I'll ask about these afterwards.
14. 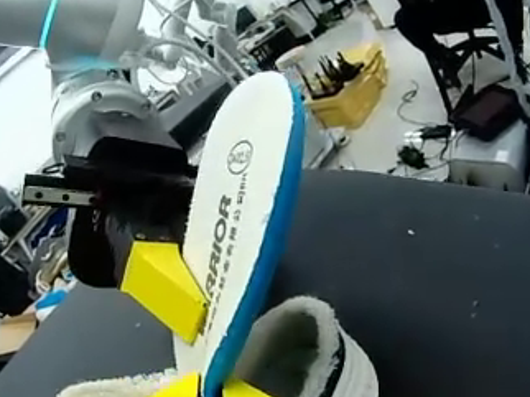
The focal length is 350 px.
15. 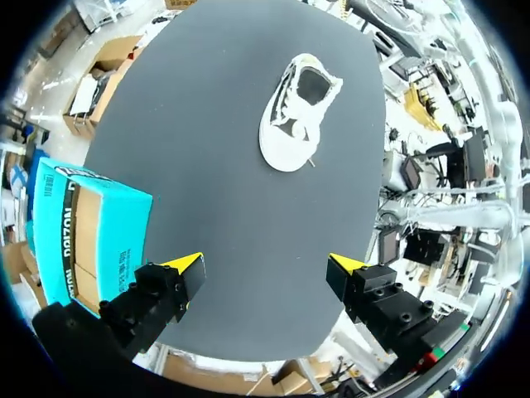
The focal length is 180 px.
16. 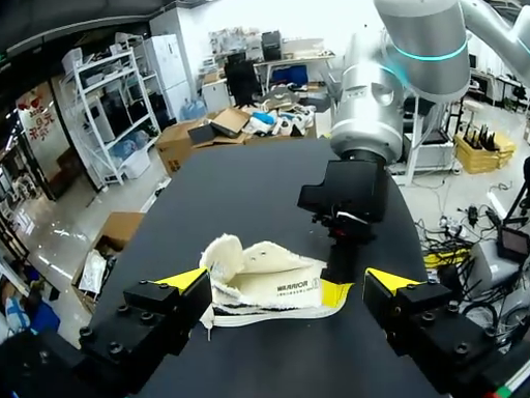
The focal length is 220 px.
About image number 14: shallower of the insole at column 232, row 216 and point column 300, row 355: the insole at column 232, row 216
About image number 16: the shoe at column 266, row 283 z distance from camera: 0.33 meters
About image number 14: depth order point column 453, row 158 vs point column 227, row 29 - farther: point column 227, row 29
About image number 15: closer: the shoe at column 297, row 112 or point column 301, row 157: the shoe at column 297, row 112
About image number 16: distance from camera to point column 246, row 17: 3.42 meters
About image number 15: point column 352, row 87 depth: 0.36 meters
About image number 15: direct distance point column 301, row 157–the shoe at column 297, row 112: 0.08 meters
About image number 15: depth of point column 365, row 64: 0.38 meters
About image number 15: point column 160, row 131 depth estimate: 0.27 meters
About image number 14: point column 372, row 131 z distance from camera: 2.04 meters
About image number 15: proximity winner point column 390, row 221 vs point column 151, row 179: point column 151, row 179
